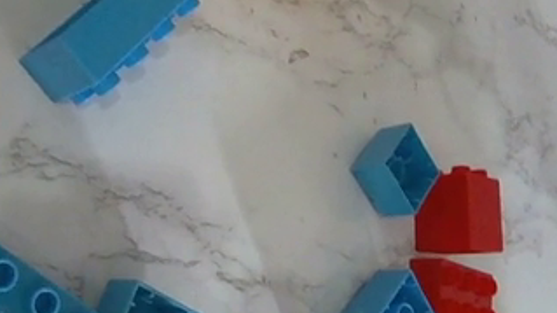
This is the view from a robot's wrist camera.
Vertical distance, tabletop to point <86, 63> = 3.1 centimetres
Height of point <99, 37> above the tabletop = 3.1 centimetres
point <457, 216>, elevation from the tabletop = 2.5 centimetres
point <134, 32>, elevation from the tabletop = 3.2 centimetres
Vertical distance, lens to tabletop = 21.7 centimetres
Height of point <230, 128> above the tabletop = 0.0 centimetres
